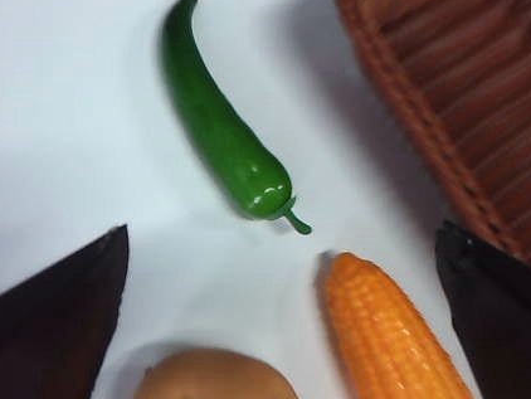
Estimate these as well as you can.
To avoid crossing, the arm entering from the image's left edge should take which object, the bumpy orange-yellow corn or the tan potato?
the tan potato
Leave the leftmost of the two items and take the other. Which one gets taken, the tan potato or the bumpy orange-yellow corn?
the bumpy orange-yellow corn
